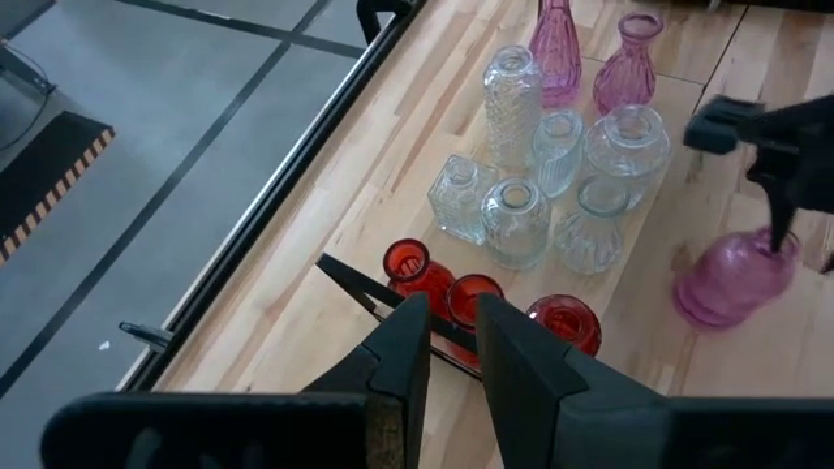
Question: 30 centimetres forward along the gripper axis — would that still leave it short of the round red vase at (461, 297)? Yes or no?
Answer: no

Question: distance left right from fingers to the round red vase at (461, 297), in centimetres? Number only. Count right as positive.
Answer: 2.1

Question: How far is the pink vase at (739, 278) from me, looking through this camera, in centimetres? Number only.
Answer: 32.7

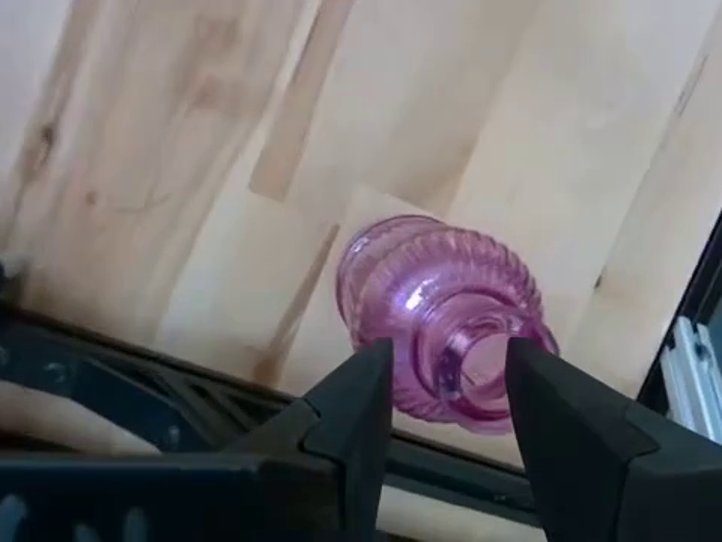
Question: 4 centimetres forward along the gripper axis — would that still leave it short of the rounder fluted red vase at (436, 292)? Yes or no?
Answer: no

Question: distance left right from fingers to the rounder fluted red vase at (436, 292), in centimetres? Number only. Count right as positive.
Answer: -0.4

